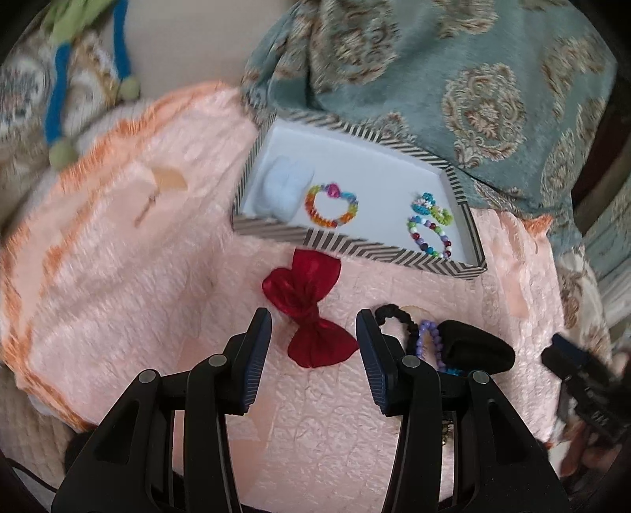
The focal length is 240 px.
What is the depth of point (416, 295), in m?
0.26
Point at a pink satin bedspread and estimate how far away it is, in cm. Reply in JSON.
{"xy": [117, 283], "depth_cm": 16.5}
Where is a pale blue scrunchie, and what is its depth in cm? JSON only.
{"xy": [288, 178], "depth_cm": 25.6}
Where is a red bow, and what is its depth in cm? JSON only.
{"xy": [320, 342], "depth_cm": 19.5}
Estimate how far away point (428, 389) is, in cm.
6.1
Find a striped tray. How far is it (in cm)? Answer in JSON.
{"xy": [266, 229], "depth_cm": 24.0}
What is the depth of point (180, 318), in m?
0.18
